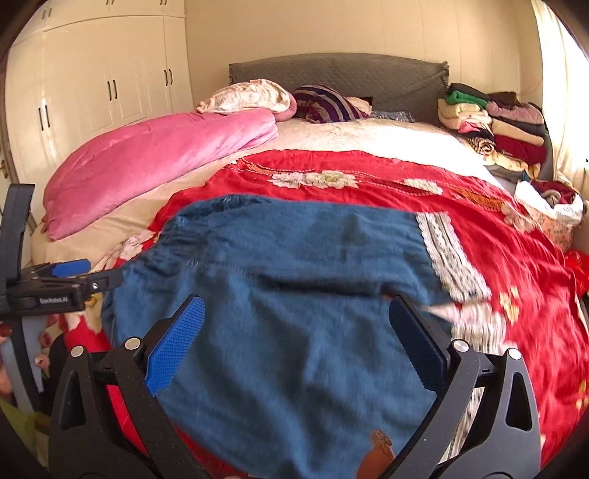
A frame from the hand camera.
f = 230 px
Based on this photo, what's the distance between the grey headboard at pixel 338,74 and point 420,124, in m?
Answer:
0.86 m.
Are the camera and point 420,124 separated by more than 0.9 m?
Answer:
Yep.
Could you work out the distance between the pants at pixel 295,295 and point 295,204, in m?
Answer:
0.18 m.
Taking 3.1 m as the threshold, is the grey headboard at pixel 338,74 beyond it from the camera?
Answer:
Nope.
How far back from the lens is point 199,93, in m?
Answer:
2.30 m.
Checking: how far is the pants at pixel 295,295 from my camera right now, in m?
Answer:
0.24 m.
